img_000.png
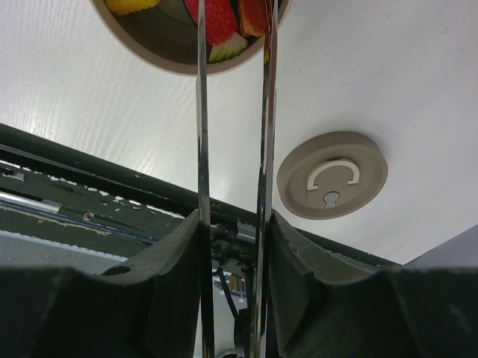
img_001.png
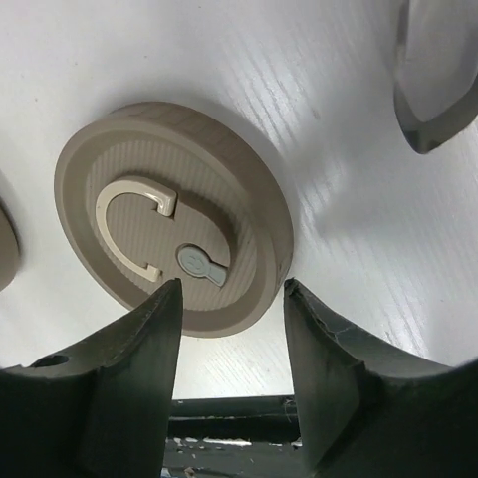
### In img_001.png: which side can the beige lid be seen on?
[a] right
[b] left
[b] left

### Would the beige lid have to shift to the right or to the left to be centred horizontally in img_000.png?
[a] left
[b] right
[a] left

